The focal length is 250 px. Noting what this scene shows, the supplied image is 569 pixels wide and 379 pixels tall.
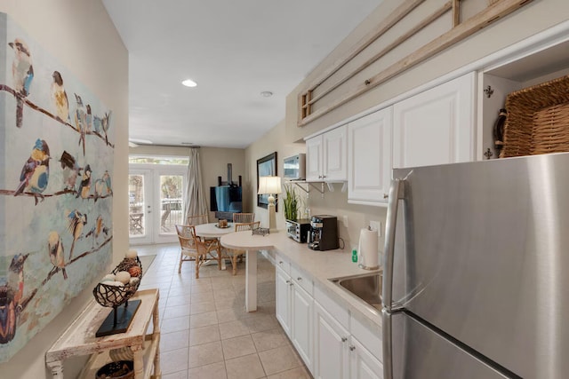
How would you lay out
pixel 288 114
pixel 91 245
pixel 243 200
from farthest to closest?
1. pixel 243 200
2. pixel 288 114
3. pixel 91 245

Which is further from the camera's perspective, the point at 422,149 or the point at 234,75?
the point at 234,75

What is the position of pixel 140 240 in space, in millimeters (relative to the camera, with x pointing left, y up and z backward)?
(3649, -1311, -6375)

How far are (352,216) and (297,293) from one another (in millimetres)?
828

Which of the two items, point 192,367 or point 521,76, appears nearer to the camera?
point 521,76

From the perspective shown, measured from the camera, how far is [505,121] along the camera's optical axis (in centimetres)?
100

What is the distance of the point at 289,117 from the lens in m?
2.99

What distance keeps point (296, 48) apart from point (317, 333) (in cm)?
220

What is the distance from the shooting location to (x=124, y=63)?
2.02 m

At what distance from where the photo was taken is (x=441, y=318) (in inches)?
28.4

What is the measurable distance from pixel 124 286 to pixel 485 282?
4.76 feet

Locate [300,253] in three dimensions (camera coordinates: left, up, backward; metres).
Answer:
(-0.15, -0.57, -2.22)

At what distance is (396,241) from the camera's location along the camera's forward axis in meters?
0.87

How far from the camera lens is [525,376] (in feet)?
1.78

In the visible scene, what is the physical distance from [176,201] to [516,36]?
6.94 metres

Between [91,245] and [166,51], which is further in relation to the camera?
[166,51]

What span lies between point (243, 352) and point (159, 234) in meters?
5.13

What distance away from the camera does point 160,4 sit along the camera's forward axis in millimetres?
1578

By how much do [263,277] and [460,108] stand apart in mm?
3684

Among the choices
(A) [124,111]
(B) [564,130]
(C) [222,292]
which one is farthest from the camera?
(C) [222,292]

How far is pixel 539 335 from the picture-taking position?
52 cm

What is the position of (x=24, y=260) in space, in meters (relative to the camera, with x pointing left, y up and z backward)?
(0.88, -0.24, -0.85)

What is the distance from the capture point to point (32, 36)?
92 cm
